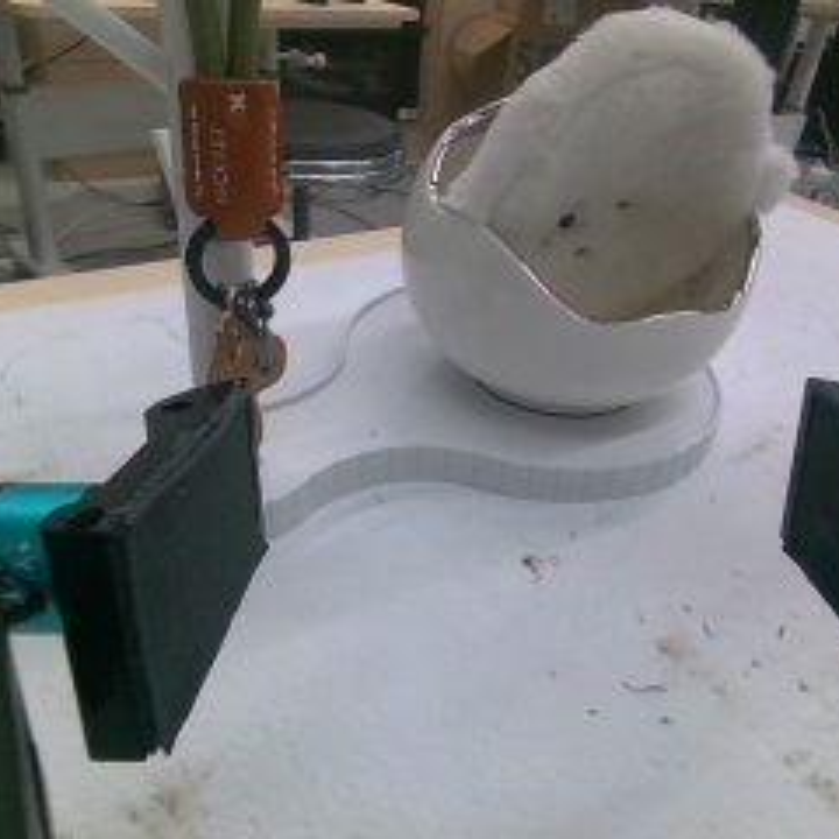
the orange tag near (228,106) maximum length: 4 centimetres
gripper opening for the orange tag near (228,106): 2 centimetres
